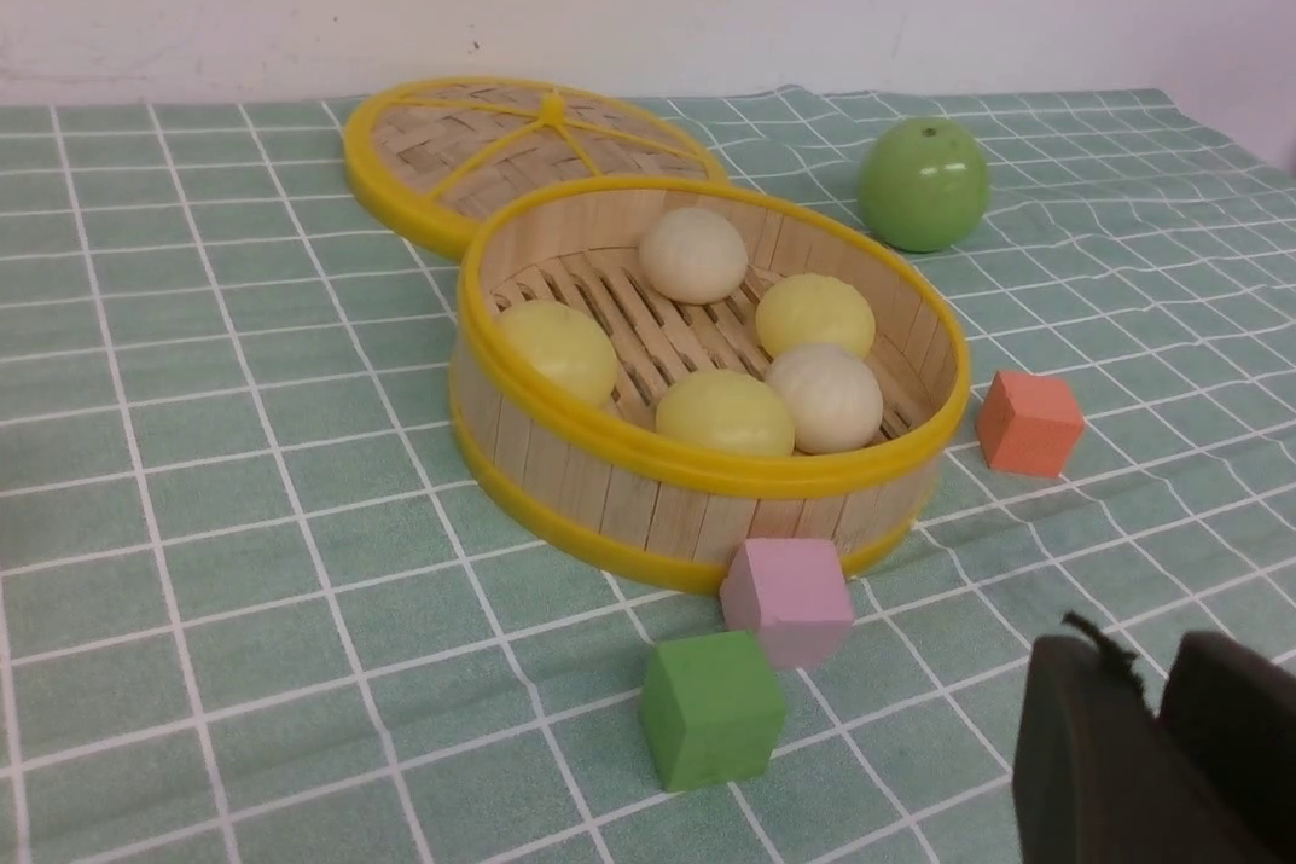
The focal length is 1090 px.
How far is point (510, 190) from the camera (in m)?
0.578
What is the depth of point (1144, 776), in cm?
9.0
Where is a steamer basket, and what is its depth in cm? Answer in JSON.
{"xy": [644, 503], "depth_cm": 38.9}
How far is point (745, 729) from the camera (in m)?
0.335
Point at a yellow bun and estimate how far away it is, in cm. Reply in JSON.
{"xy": [553, 334], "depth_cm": 42.1}
